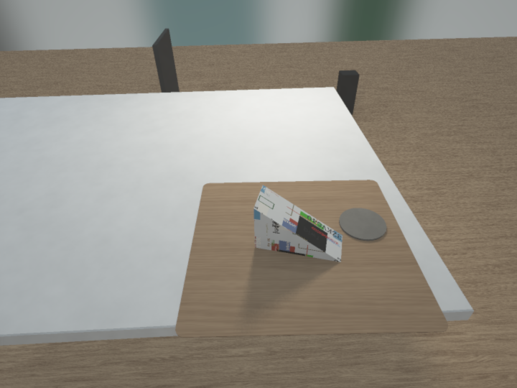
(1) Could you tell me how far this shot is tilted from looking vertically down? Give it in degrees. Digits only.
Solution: 52
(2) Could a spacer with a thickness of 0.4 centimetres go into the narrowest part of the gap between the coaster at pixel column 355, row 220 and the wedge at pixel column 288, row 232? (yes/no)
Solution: Yes.
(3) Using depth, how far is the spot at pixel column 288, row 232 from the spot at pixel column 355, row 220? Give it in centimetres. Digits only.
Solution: 16.7
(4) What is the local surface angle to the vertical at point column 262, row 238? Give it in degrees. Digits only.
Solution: 0
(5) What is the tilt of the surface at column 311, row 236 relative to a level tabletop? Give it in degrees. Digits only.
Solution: 31
